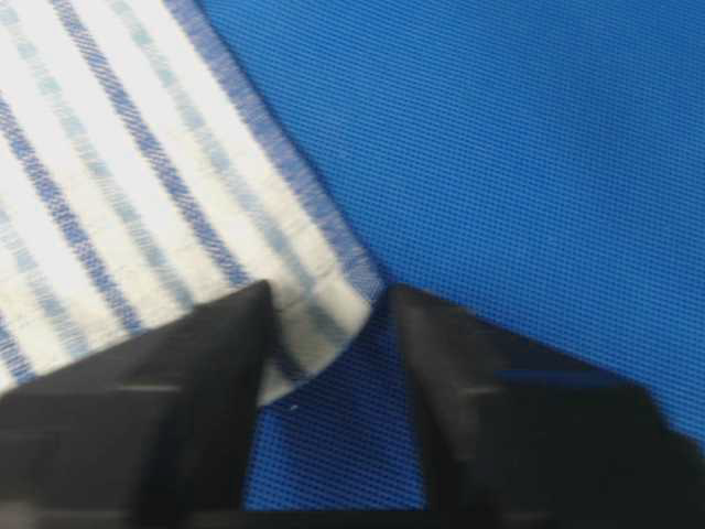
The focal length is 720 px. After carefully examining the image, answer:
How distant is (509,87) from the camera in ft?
0.600

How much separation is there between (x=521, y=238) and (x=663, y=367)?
4.3 cm

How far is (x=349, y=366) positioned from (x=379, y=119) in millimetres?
61

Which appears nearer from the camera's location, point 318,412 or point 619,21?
point 318,412

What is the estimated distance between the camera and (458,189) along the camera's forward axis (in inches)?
6.83

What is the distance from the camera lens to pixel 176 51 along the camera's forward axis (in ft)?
0.569

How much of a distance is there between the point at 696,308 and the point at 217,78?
12.6 cm

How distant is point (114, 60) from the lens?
0.172m

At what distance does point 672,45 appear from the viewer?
0.190 metres

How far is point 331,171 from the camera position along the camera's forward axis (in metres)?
0.173

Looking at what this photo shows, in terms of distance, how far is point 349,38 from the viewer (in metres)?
0.185

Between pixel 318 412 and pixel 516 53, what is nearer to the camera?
pixel 318 412

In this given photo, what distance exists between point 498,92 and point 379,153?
36mm

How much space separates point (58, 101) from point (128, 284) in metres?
0.046

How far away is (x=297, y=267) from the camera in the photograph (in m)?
0.173

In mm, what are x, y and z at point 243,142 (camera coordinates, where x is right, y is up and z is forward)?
(-24, 31, 167)

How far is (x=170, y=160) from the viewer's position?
16.4 cm

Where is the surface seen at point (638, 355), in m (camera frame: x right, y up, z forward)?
(0.066, -0.018, 0.164)

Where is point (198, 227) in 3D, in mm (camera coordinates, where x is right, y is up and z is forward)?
(-36, 12, 174)

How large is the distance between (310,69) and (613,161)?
7.9 cm
